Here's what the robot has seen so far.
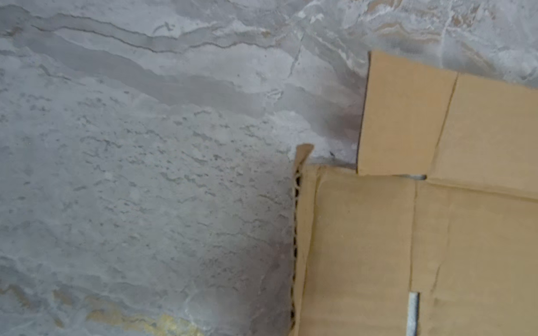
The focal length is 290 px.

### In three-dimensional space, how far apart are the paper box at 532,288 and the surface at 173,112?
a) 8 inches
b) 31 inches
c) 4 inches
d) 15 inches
a

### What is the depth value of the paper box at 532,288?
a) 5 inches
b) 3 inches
a

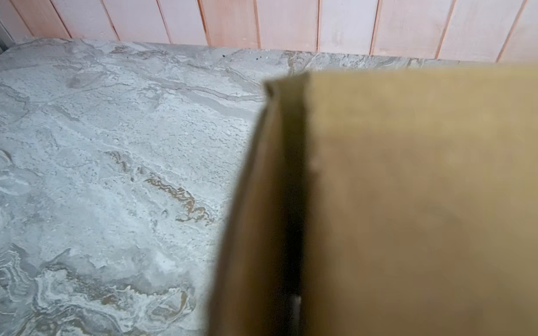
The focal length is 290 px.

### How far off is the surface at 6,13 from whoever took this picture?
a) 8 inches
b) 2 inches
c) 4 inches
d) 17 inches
d

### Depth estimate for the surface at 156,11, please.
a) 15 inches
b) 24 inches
a

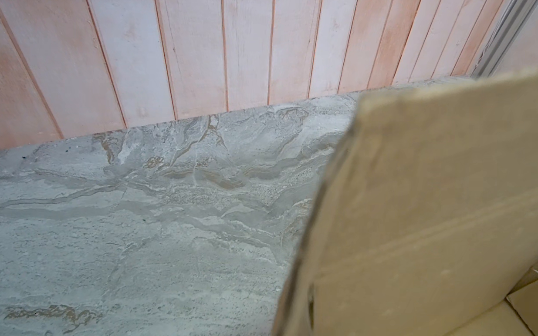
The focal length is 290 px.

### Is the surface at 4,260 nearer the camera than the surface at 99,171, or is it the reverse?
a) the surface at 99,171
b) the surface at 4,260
b

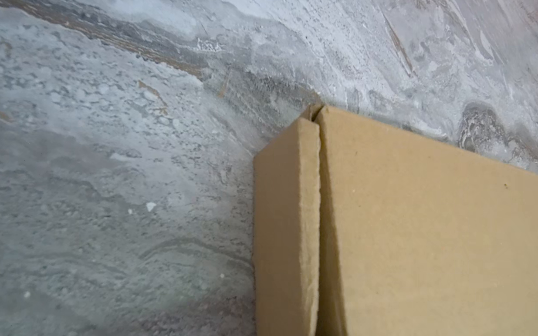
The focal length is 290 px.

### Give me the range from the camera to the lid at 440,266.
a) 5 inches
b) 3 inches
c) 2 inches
a

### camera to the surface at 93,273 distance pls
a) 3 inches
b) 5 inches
b

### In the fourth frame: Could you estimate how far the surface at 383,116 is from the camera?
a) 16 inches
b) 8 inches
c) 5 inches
b

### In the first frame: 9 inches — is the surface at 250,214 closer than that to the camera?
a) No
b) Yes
b

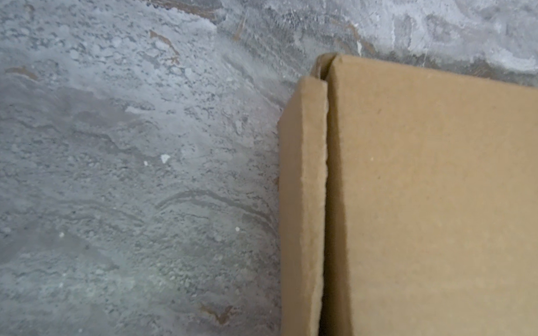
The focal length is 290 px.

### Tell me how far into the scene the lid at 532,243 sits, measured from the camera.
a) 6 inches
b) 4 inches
b

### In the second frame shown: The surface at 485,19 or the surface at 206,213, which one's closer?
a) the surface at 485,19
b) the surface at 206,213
b

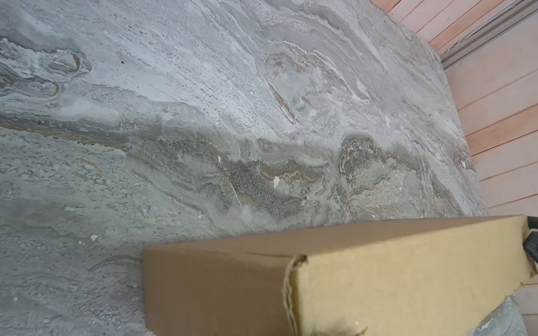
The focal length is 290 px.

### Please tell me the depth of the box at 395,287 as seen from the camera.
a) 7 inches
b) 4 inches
b

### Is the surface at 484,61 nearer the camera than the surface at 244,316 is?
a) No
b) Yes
a

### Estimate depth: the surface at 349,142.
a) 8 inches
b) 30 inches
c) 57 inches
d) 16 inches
d

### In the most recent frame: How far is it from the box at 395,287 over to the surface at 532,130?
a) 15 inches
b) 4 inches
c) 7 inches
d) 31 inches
d

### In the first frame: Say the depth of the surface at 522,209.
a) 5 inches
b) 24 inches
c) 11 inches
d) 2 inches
a

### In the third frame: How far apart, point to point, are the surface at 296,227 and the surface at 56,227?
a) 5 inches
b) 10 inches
b

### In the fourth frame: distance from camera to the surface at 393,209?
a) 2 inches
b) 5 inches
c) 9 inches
b

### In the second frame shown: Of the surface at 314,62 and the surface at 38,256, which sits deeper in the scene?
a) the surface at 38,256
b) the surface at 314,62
b

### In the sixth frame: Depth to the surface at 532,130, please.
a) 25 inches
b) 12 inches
a

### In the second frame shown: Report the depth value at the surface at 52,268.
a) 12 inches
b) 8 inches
b

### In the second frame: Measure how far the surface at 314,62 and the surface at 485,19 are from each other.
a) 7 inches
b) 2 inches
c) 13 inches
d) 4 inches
a

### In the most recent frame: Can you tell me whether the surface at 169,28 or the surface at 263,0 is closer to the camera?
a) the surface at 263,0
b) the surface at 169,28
b

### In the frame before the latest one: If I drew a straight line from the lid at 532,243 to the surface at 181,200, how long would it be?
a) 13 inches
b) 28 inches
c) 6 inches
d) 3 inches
c

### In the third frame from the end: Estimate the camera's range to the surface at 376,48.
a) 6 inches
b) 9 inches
b

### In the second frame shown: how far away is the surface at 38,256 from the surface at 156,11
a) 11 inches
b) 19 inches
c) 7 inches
a

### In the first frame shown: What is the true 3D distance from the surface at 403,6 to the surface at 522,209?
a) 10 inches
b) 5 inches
b

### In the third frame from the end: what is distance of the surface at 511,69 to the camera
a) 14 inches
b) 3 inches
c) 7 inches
a

